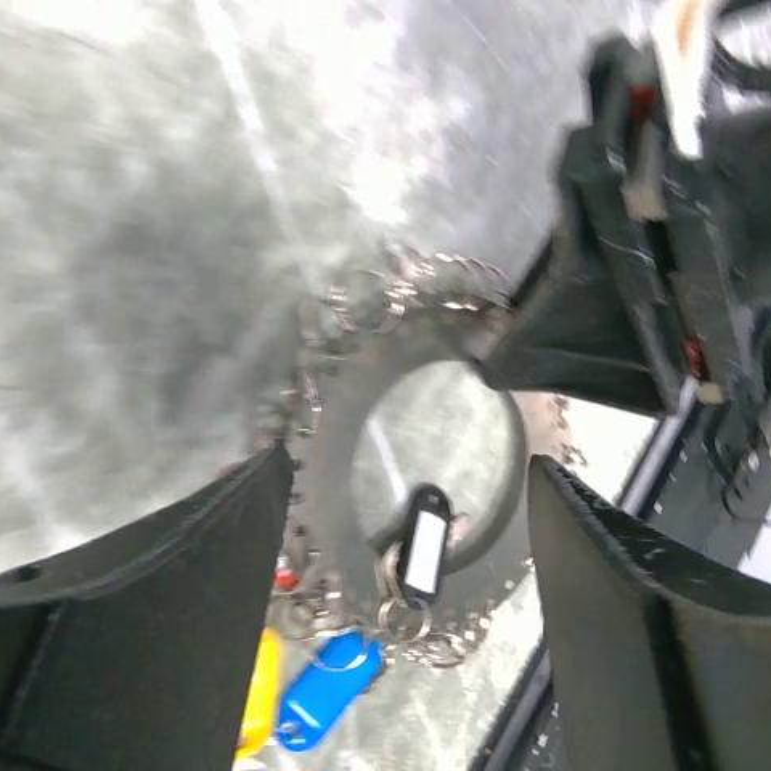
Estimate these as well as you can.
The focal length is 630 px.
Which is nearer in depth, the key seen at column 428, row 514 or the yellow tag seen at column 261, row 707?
the yellow tag
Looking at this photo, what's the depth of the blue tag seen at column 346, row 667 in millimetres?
232 millimeters
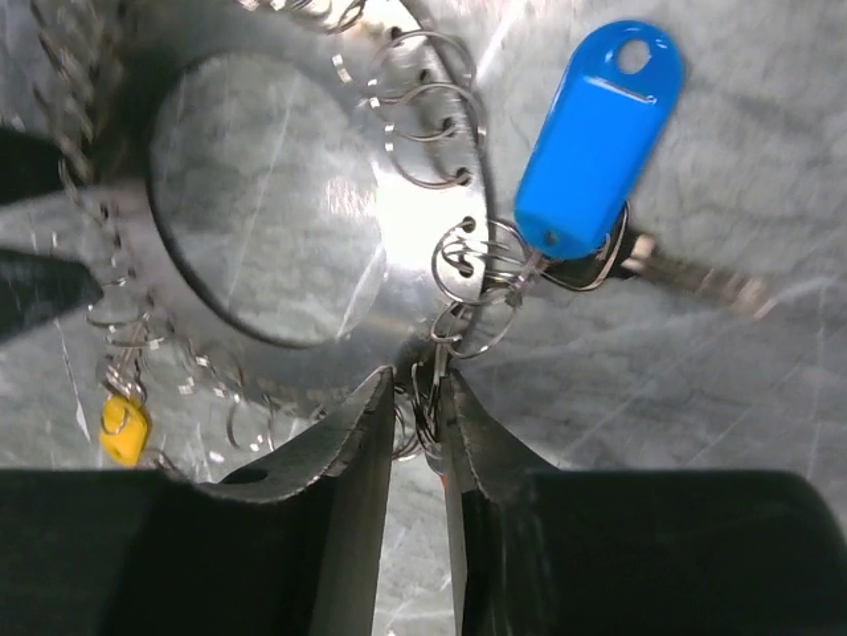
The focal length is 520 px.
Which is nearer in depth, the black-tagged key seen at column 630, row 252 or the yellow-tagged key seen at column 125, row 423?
the black-tagged key
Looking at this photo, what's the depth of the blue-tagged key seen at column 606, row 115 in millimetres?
102 millimeters
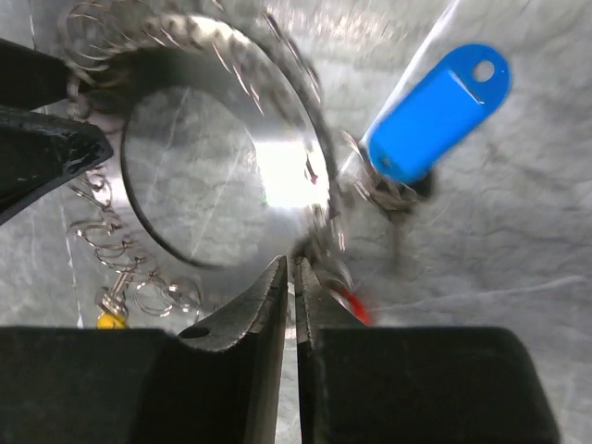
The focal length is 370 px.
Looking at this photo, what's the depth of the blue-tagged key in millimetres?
110 millimeters
